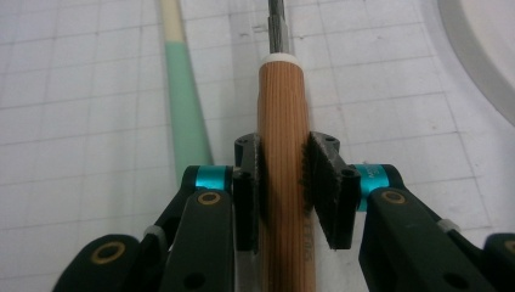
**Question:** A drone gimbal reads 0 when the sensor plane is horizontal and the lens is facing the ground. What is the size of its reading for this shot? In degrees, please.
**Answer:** approx. 17 deg

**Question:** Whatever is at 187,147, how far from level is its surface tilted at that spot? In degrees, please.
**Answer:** approx. 7 deg

